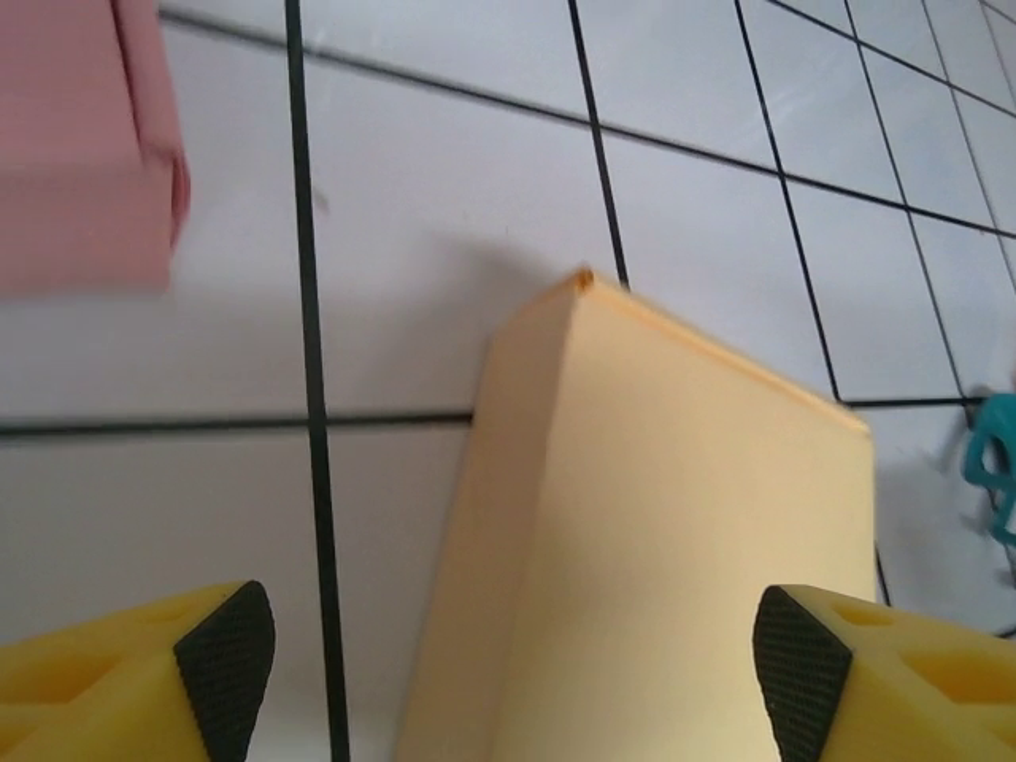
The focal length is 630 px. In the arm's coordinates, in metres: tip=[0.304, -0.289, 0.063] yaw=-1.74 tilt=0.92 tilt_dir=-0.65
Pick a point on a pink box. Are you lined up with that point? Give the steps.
Pink box: pixel (92, 167)
Going straight down, the gripper lands at: (383, 606)
Offset right in the image ≈ -0.066 m
Offset up in the image ≈ 0.064 m
Image right, in the arm's axes = (cos(yaw), sin(yaw)) = (cos(-1.74), sin(-1.74)) = (-0.168, -0.986)
Image up, in the arm's axes = (-sin(yaw), cos(yaw)) = (0.986, -0.168)
Move = offset right · image right + offset up · image up = -0.066 · (-0.168, -0.986) + 0.064 · (0.986, -0.168) = (0.074, 0.054) m
Target = tip + move = (0.304, -0.289) + (0.074, 0.054) = (0.378, -0.235) m
Length of the move = √(0.074² + 0.054²) = 0.092 m
Lined up (within 0.02 m)? 0.092 ≥ 0.02, so no
